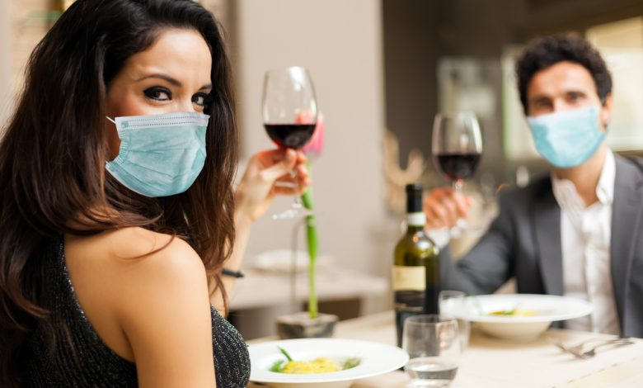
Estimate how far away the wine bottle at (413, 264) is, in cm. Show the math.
Endpoints: (418, 183), (400, 347)
True size ~ 26.1 cm
Size in pixels = sqrt((418 - 400)**2 + (347 - 183)**2) = 165 px
Focal length ~ 1250 px
Depth = focal length * true size / size in pixels = 1250 * 26.1 / 165 = 197.7 cm
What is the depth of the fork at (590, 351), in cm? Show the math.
Endpoints: (558, 348), (634, 342)
True size ~ 12.0 cm
Size in pixels = sqrt((634 - 558)**2 + (348 - 342)**2) = 76 px
Depth = focal length * true size / size in pixels = 1250 * 12.0 / 76 = 197.4 cm
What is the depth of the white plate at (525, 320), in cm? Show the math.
Endpoints: (458, 312), (592, 311)
True size ~ 22.6 cm
Size in pixels = sqrt((592 - 458)**2 + (312 - 311)**2) = 134 px
Depth = focal length * true size / size in pixels = 1250 * 22.6 / 134 = 210.8 cm
